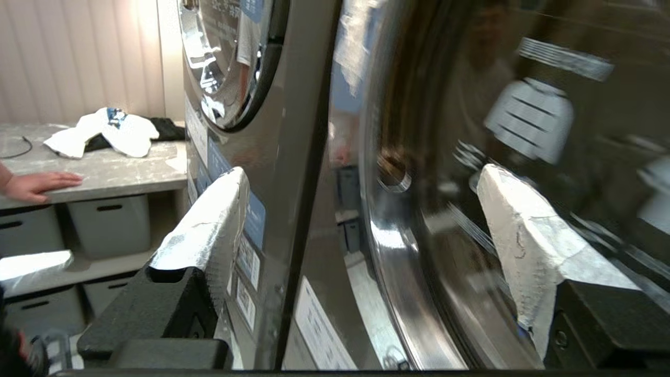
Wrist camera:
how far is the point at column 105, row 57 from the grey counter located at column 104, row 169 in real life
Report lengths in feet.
1.7 feet
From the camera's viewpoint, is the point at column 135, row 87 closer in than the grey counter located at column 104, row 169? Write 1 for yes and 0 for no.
0
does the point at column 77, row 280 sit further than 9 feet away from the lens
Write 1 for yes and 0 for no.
0
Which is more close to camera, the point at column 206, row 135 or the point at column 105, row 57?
the point at column 206, row 135
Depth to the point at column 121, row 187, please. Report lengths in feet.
3.8 feet
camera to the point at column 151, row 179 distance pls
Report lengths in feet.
4.0 feet
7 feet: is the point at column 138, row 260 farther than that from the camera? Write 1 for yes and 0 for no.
0
